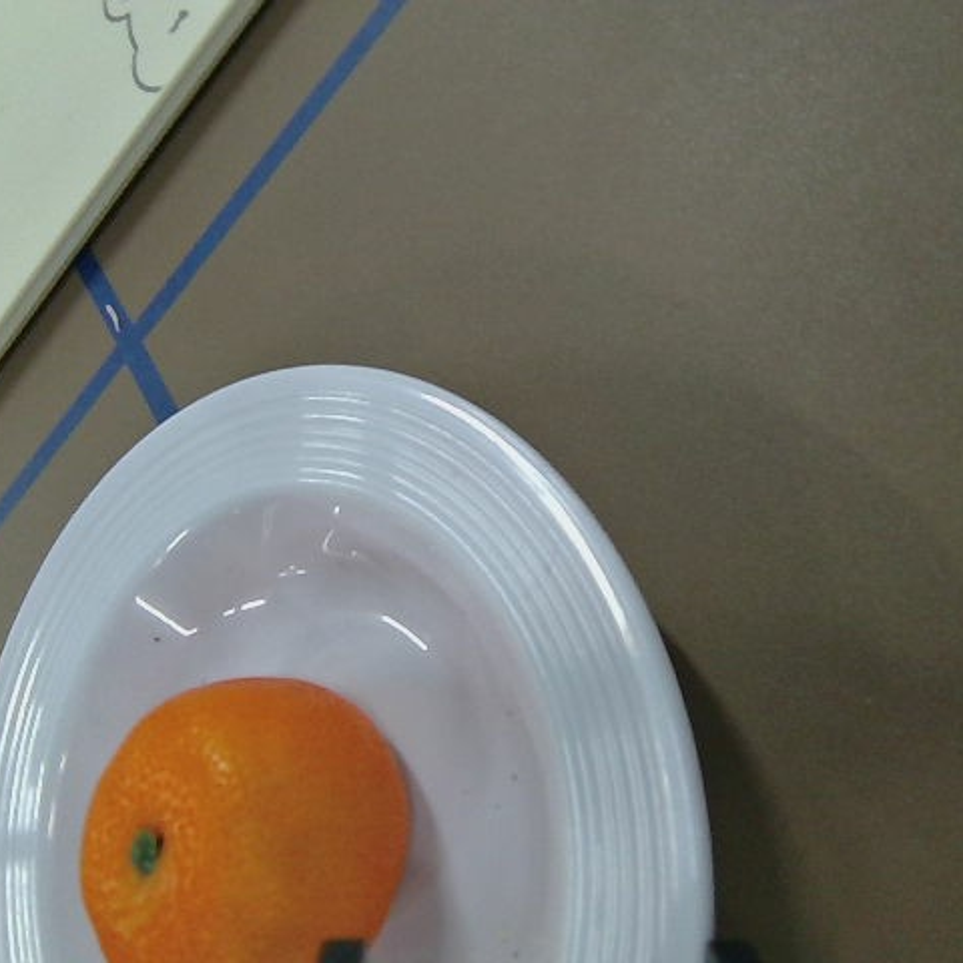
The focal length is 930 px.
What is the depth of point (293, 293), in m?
0.293
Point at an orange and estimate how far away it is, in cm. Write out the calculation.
Position in the image: (245, 831)
Edge pixels: (87, 820), (410, 820)
Size in the image = 410 - 87 = 323 px
Real size ≈ 7.0 cm
Distance = focal length × real size / size in the image = 930 × 7.0 / 323 = 20.2 cm
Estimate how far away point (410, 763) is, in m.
0.220
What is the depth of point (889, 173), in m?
0.197
